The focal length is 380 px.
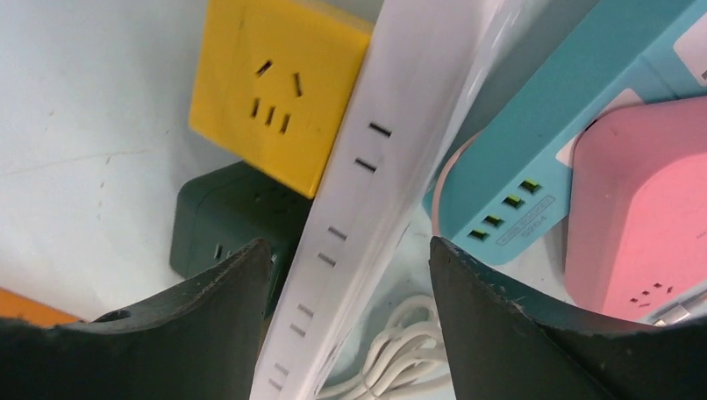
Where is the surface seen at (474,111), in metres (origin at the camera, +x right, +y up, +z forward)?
(0.061, 0.044, 0.189)

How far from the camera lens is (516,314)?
7.5 centimetres

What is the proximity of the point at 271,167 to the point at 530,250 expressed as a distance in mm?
164

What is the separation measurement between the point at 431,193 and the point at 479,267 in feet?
0.279

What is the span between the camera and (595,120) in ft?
0.464

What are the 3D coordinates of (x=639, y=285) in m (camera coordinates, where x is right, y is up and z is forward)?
(0.133, -0.040, 0.174)

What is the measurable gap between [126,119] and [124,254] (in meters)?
0.101

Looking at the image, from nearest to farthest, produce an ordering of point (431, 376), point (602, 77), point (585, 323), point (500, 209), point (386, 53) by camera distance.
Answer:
1. point (585, 323)
2. point (386, 53)
3. point (602, 77)
4. point (500, 209)
5. point (431, 376)

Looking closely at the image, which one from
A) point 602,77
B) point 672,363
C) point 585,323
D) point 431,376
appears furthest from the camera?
point 431,376

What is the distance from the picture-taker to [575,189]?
15.8cm

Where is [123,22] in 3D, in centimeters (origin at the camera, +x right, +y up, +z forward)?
(-11.5, 8.8, 18.6)

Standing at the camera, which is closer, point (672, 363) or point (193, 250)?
point (672, 363)

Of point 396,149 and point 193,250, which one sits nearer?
point 396,149

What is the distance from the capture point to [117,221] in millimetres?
245

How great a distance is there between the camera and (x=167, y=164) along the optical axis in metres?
0.221

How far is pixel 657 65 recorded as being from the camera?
0.130m

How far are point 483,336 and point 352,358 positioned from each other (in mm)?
214

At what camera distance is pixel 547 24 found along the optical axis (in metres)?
0.168

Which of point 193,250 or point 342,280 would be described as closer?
point 342,280

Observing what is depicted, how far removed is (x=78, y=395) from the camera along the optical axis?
0.049 m

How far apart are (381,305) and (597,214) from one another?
14.7 cm

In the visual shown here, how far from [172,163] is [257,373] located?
127 mm

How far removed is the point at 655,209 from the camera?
133 millimetres
